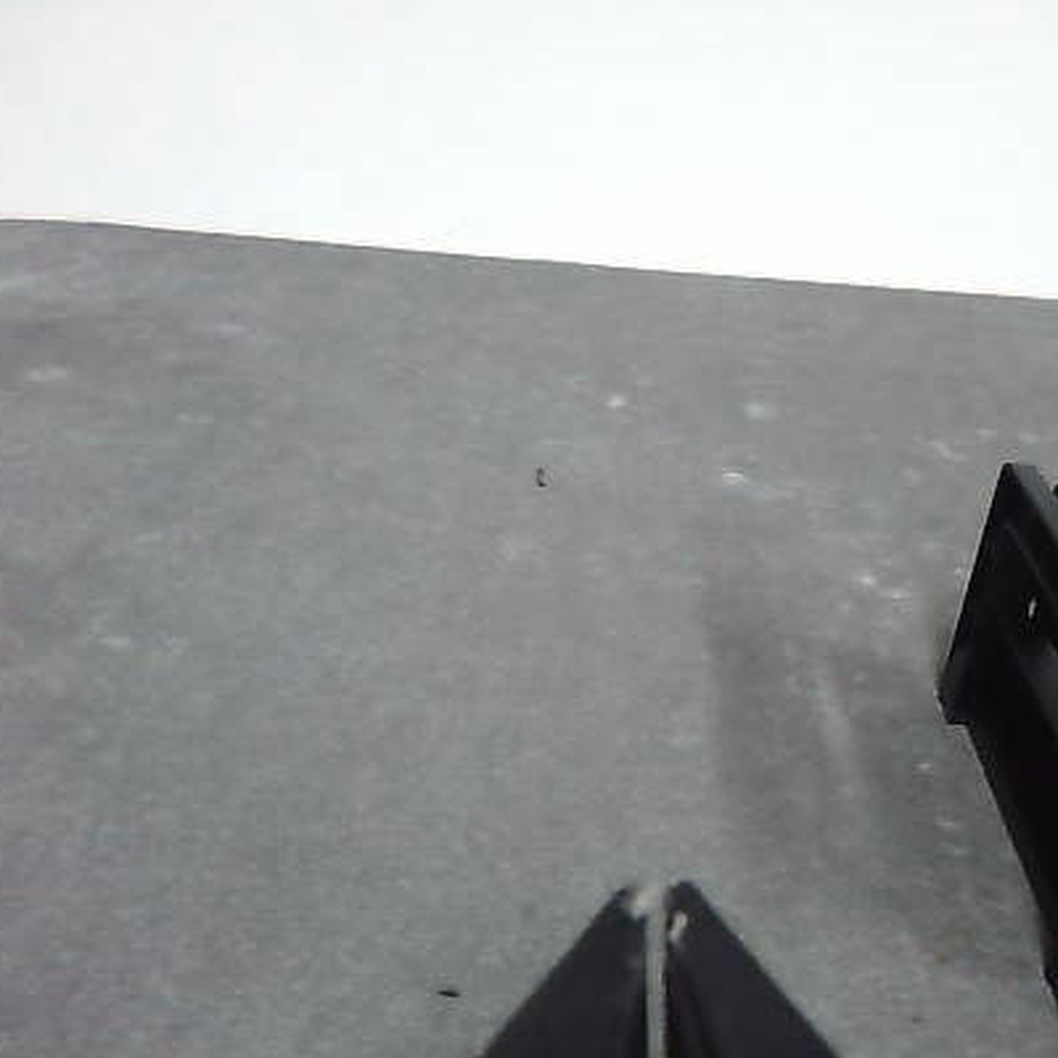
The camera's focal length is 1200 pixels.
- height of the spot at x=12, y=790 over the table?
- 0.0 inches
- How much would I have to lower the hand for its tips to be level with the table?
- 4.6 inches
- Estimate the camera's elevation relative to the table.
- 8.2 inches
